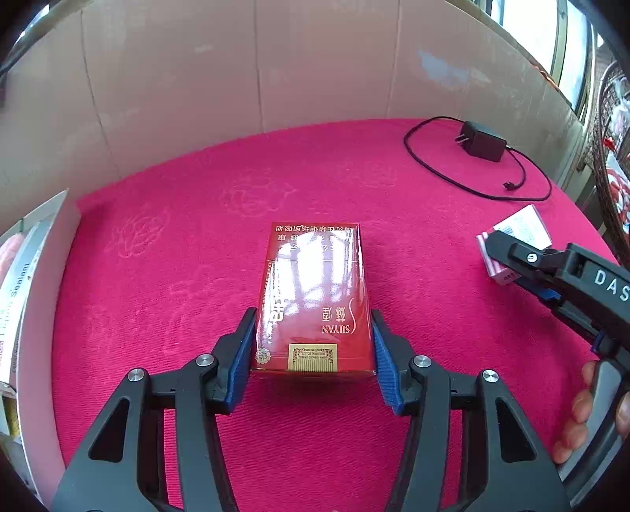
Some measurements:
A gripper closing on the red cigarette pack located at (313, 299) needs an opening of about 0.049m.
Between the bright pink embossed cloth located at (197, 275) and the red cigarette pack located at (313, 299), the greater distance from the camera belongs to the bright pink embossed cloth.
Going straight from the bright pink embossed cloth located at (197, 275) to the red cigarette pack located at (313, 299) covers 0.078m.
